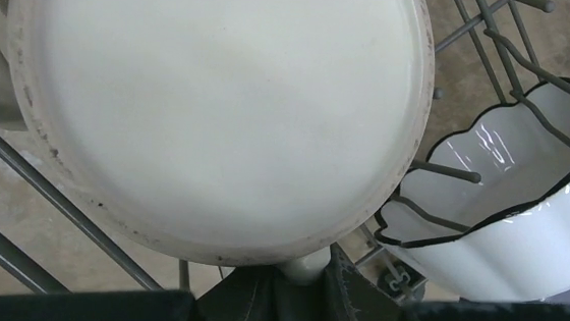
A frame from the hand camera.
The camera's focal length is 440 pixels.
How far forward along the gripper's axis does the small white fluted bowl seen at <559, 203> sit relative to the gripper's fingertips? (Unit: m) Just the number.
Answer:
0.010
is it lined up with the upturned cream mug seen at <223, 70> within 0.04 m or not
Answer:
No
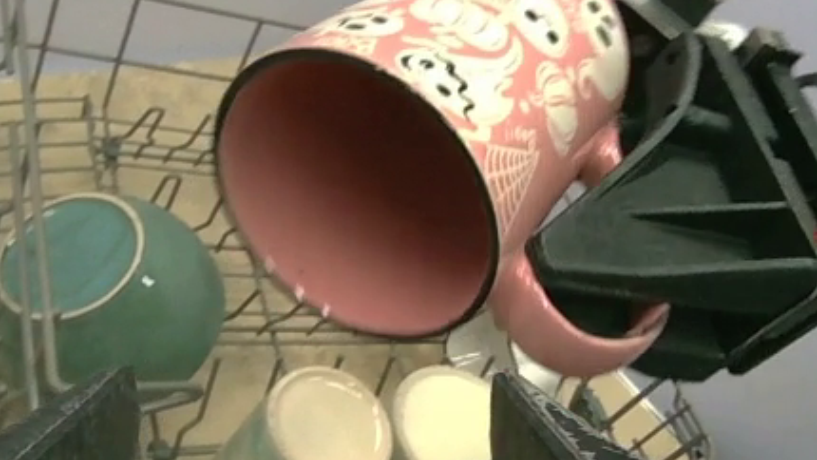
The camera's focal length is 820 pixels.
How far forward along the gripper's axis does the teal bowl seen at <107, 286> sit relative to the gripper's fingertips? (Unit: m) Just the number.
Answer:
0.220
